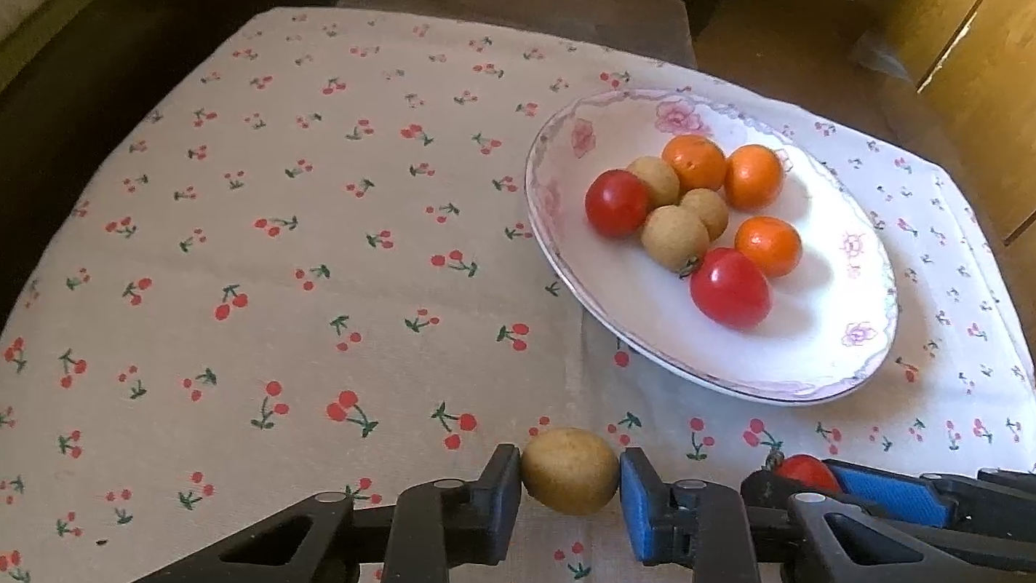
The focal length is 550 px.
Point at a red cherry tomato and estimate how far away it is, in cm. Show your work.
Pixel: (730, 291)
Edges: (713, 319), (751, 262)
Size in the image = sqrt((751 - 713)^2 + (319 - 262)^2) = 69 px
Actual size ≈ 2.8 cm
Distance from the camera = focal length * actual size / size in the image = 550 * 2.8 / 69 = 22.3 cm
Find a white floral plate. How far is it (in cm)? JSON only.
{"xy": [828, 330], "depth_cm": 23.6}
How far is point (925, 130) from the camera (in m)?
0.841
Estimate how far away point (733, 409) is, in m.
0.216
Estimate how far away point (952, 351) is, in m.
0.271
